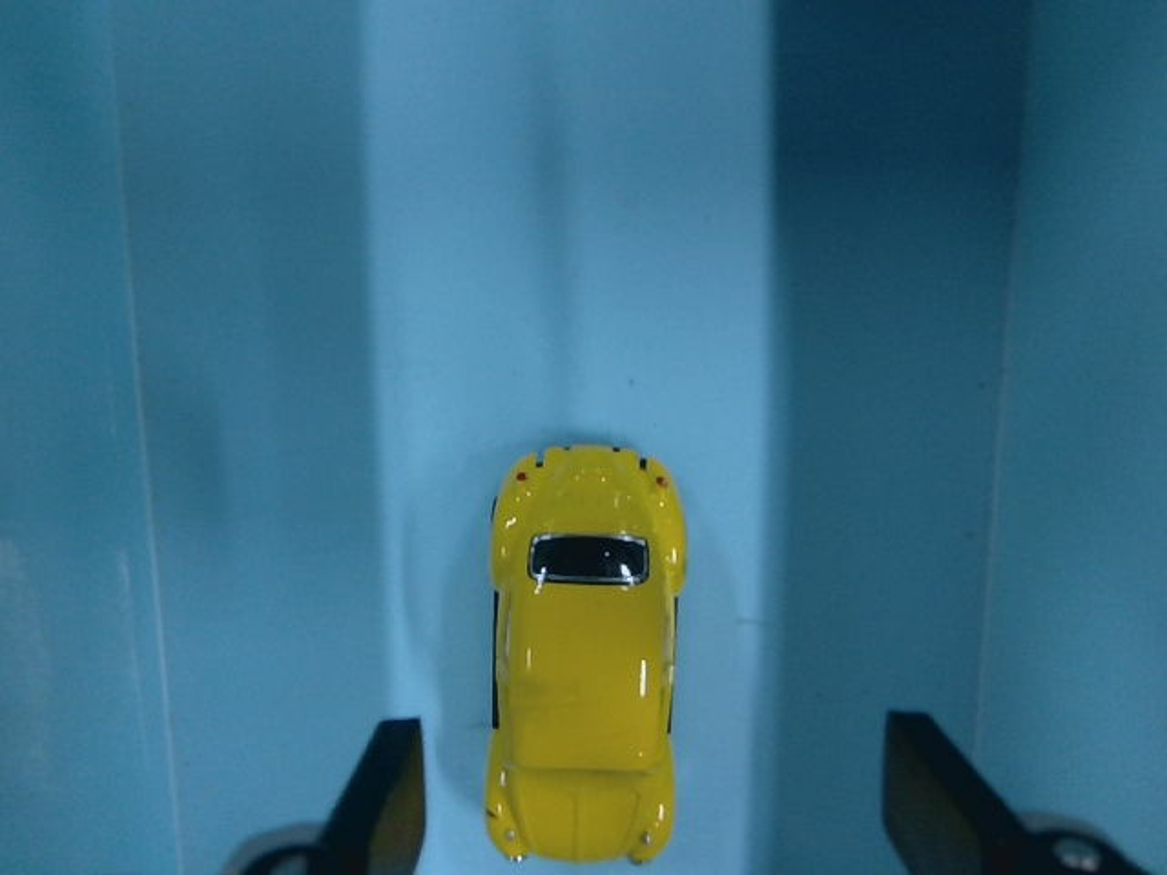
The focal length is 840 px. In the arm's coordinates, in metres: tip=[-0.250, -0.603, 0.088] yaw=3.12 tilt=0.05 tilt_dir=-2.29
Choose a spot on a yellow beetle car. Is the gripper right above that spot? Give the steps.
Yellow beetle car: at (586, 518)
Where the gripper would land: (635, 681)
Offset right in the picture ≈ -0.011 m
Offset up in the picture ≈ 0.038 m
Picture right, in the arm's axes = (cos(yaw), sin(yaw)) = (cos(3.12), sin(3.12)) = (-1.000, 0.022)
Picture up, in the arm's axes = (-sin(yaw), cos(yaw)) = (-0.022, -1.000)
Move = offset right × picture right + offset up × picture up = -0.011 × (-1.000, 0.022) + 0.038 × (-0.022, -1.000) = (0.010, -0.038) m
Goal = tip + move = (-0.250, -0.603) + (0.010, -0.038) = (-0.240, -0.641) m
Distance to move = √(0.010² + (-0.038)²) = 0.039 m
Lined up (within 0.02 m)? 0.039 ≥ 0.02, so no
